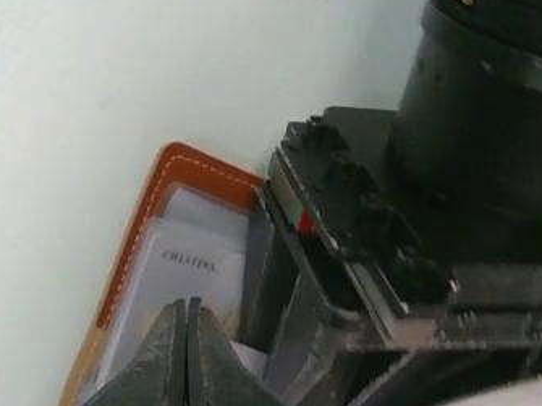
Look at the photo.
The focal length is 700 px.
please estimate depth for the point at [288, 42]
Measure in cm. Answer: 22.1cm
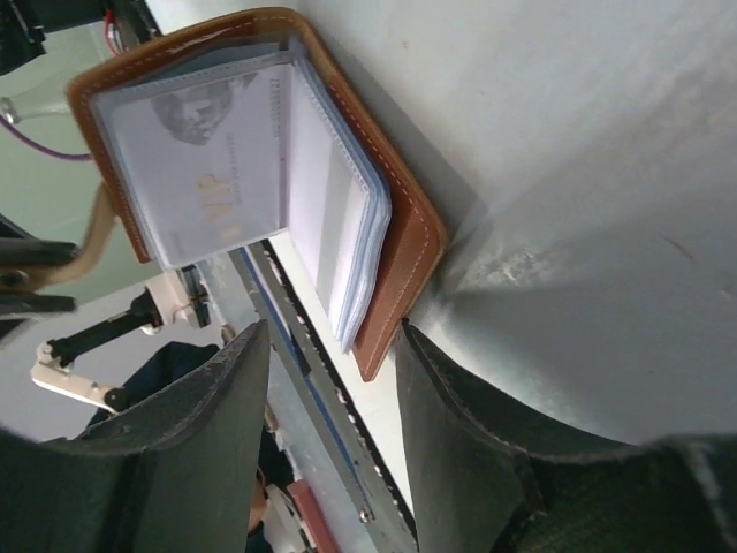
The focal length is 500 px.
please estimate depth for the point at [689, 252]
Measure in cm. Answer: 7.5cm
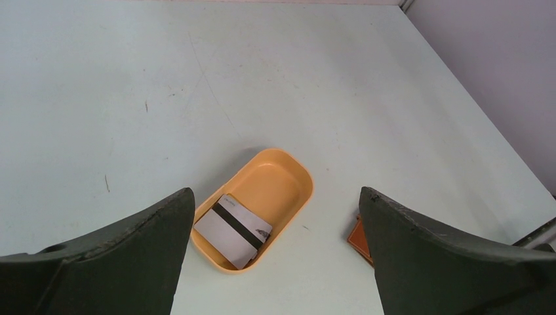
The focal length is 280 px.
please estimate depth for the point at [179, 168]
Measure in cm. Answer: 41.5cm
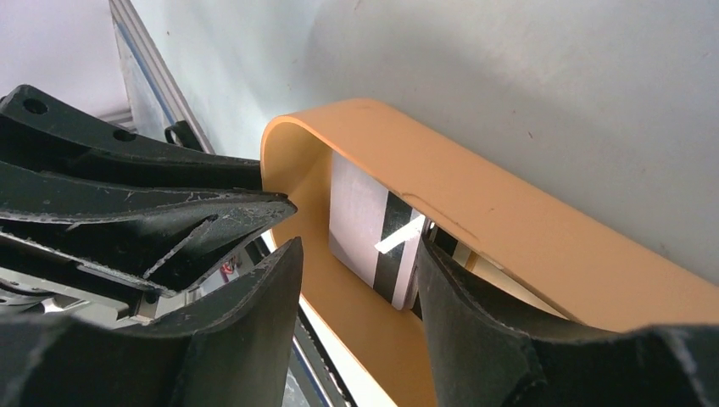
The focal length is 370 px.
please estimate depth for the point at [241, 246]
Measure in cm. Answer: 18.8cm
